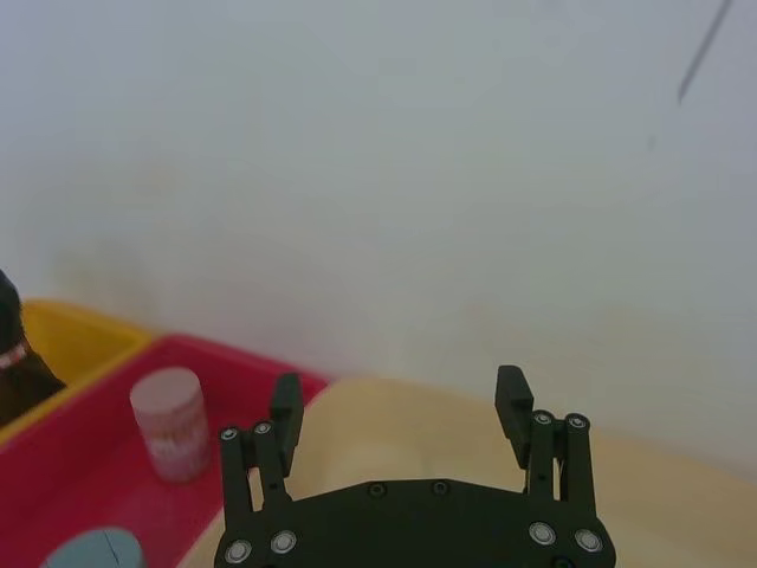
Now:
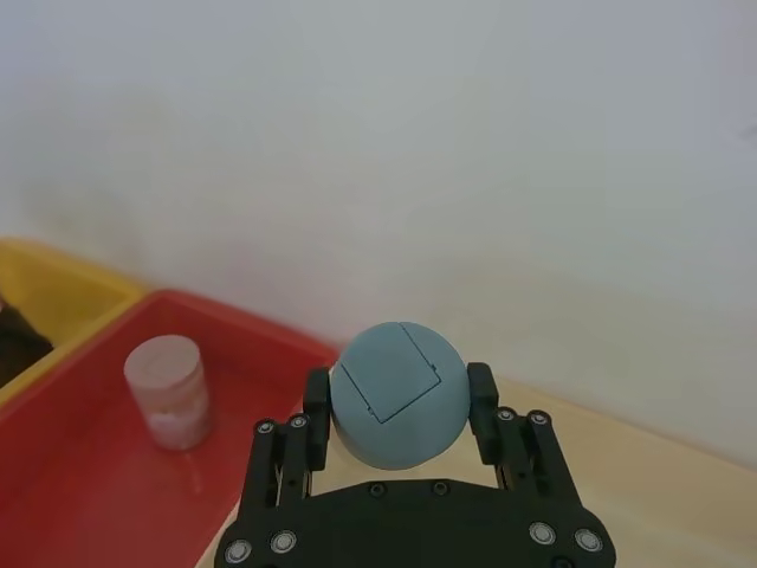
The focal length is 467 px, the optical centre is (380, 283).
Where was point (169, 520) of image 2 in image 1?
[166, 546]
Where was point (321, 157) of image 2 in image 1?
[303, 198]
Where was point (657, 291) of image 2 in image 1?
[609, 292]
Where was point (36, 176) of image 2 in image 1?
[64, 239]
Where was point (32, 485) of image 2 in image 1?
[38, 517]
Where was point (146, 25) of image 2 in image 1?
[158, 102]
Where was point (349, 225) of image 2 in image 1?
[332, 257]
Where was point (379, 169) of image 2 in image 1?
[353, 204]
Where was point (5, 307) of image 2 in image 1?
[29, 353]
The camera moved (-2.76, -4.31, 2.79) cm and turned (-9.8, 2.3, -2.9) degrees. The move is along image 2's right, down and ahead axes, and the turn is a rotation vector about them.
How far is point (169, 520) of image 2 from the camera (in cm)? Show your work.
Match in image 1: (166, 546)
Lens distortion: small
Without the rotation = (166, 546) rotated by (9.8, -2.3, 2.9) degrees = (149, 442)
Parallax in y = 442 − 520 = -78 px
Pixels from centre = 442 − 283 = 159 px
Depth = (focal length × move down − pixels from centre × move ahead) / parallax = (467 × (-4.31) − 159 × 2.79) / (-78) = (-2012.77 − 443.61) / (-78) = -2456.38 / (-78) = 31.5 cm
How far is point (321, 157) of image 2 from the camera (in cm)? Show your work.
Match in image 1: (303, 198)
Lens distortion: small
Without the rotation = (303, 198) rotated by (9.8, -2.3, 2.9) degrees = (286, 106)
Parallax in y = 106 − 157 = -51 px
Pixels from centre = 106 − 283 = -177 px
Depth = (focal length × move down − pixels from centre × move ahead) / parallax = (467 × (-4.31) − (-177) × 2.79) / (-51) = (-2012.77 − (-493.83)) / (-51) = -1518.94 / (-51) = 29.8 cm
